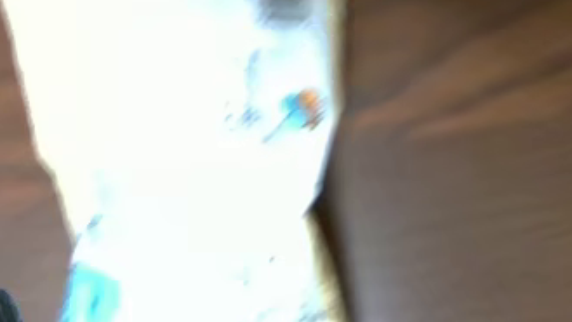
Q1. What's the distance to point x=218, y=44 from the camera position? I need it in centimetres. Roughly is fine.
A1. Roughly 19 cm

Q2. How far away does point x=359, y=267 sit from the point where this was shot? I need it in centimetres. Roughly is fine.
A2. Roughly 23 cm

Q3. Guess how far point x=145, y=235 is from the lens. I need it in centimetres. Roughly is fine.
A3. Roughly 21 cm

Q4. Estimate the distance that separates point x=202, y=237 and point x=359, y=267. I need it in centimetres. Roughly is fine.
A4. Roughly 7 cm

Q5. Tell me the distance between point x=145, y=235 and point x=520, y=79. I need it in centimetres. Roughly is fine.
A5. Roughly 15 cm

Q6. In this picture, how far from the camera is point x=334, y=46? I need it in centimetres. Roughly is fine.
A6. Roughly 20 cm

